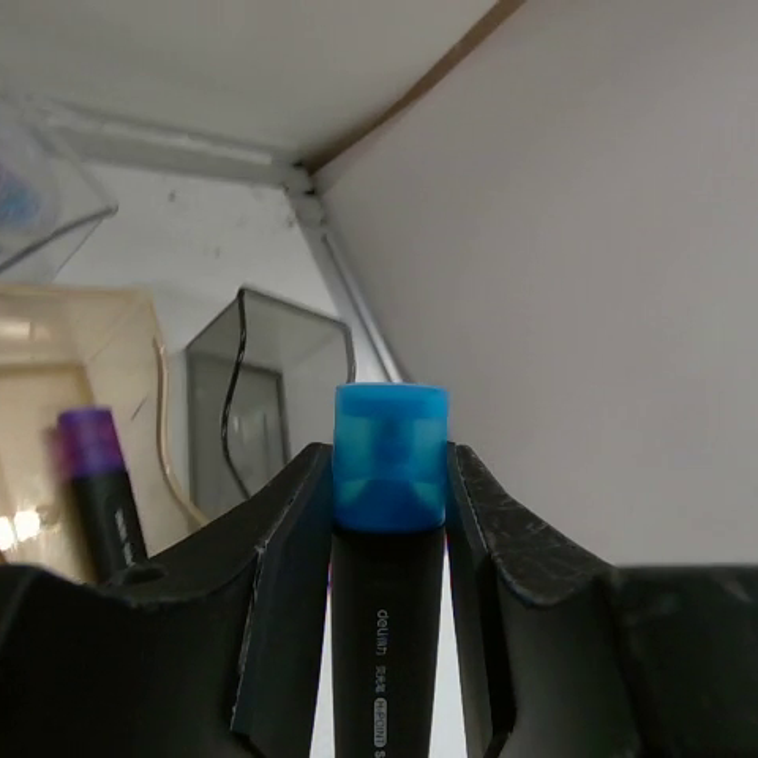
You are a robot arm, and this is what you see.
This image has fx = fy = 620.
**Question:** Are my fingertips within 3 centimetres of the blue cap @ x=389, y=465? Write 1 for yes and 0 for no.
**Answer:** 1

